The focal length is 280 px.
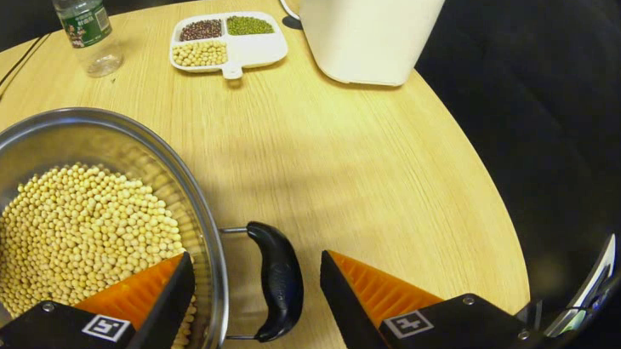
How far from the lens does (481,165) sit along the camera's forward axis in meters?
0.276

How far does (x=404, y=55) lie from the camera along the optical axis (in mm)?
254

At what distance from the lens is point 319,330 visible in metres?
0.169

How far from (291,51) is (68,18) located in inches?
10.78

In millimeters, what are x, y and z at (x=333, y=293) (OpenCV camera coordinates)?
(15, 74, 136)

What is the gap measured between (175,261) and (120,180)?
94 millimetres

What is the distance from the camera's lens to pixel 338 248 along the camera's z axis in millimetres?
202

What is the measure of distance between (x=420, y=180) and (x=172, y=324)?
0.236 metres

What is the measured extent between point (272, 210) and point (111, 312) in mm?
145

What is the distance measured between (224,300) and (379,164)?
0.615ft

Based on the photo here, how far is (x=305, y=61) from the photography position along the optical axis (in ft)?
0.994

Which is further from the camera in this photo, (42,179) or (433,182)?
(433,182)

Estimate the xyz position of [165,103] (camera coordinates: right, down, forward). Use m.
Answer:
(-0.143, -0.079, 0.234)

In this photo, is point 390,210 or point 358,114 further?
point 358,114

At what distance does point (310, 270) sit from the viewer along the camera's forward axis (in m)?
0.190

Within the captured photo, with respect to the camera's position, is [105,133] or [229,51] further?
[229,51]

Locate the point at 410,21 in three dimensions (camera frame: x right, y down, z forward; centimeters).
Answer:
(10.7, -16.0, 21.4)

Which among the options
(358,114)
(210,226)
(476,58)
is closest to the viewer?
(210,226)

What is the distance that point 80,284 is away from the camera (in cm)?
12.4

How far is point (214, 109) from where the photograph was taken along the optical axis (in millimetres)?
242

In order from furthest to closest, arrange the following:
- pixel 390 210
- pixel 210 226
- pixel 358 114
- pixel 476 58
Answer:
1. pixel 476 58
2. pixel 358 114
3. pixel 390 210
4. pixel 210 226

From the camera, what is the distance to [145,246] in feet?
0.519

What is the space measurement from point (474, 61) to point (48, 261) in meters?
0.874
